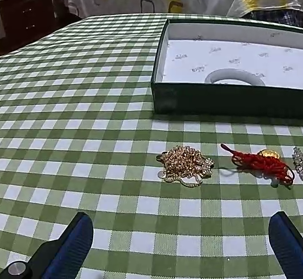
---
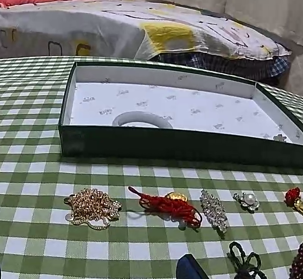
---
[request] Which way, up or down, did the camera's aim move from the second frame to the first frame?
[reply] Down
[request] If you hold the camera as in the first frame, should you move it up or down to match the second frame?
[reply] Up
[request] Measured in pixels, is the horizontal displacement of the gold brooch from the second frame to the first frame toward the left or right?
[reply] Right
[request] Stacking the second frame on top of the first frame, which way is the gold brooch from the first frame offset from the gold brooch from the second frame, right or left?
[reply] Right
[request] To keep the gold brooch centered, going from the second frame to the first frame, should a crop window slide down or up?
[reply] Up
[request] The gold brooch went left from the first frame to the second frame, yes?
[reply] Yes
